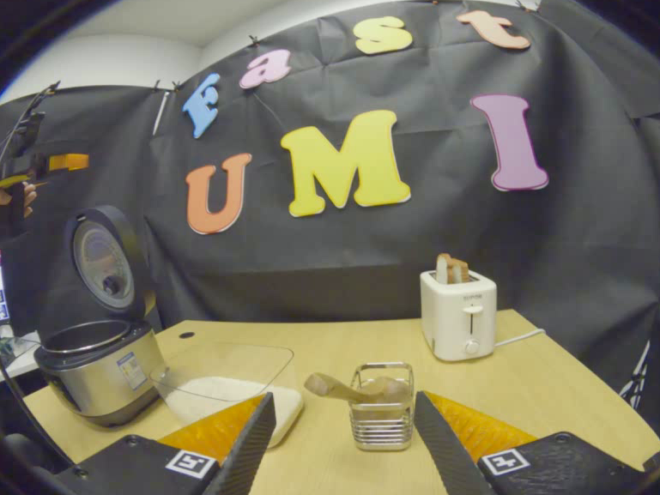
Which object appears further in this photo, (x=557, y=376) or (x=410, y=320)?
(x=410, y=320)

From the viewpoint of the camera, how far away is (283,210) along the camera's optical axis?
2.780ft

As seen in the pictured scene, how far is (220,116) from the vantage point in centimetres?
100.5

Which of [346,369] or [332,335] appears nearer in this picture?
[346,369]

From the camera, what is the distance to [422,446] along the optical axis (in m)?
0.233

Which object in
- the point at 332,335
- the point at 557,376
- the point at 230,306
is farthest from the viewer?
the point at 230,306

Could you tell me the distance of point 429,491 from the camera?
0.515 ft

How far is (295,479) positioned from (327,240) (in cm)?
65.8

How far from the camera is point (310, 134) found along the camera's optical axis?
0.804 meters

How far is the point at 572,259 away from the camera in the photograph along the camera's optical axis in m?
0.537

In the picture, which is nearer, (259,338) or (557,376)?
(557,376)

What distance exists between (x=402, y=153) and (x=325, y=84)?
1.345 ft

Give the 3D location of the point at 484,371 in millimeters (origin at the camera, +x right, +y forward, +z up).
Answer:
(269, 390, -229)

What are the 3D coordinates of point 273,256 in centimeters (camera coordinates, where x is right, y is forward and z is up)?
(-17.2, 85.5, -2.6)

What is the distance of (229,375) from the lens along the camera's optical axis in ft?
1.407

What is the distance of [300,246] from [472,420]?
2.456 feet

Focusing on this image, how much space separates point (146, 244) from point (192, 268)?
349 mm

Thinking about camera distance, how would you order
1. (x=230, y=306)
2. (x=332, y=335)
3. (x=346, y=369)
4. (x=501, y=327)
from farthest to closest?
(x=230, y=306) > (x=332, y=335) > (x=501, y=327) > (x=346, y=369)

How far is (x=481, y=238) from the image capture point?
631 millimetres

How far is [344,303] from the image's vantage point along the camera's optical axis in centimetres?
78.9

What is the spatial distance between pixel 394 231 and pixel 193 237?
73.7 cm

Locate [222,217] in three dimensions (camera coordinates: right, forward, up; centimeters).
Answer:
(-37.4, 94.6, 13.2)

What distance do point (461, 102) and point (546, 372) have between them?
746mm
